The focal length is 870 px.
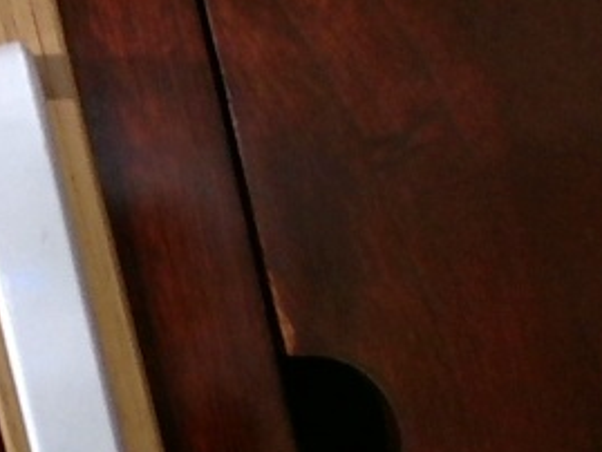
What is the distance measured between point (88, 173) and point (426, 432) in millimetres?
88

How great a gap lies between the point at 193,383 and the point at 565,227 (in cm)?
8.5

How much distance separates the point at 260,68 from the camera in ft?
0.58

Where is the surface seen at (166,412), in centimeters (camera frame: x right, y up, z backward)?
(-2.7, -3.7, -17.1)

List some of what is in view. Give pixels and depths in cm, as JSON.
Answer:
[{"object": "white bar handle", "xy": [68, 435], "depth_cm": 13.6}]

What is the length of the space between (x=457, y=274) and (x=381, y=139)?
1.27 inches

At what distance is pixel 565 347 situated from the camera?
7.61 inches

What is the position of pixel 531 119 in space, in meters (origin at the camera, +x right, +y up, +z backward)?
(0.047, 0.022, -0.191)

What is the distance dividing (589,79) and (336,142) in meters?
0.06

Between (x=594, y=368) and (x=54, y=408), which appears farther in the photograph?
(x=594, y=368)

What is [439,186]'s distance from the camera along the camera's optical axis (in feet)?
0.61

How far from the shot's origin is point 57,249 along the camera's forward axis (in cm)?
13.5

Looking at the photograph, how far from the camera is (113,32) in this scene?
0.552ft

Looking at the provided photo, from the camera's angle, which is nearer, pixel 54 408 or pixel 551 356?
pixel 54 408

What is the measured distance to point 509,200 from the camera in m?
0.19

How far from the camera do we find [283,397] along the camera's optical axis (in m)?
0.18

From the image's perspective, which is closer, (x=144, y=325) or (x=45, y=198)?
(x=45, y=198)

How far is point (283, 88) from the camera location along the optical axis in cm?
17.7
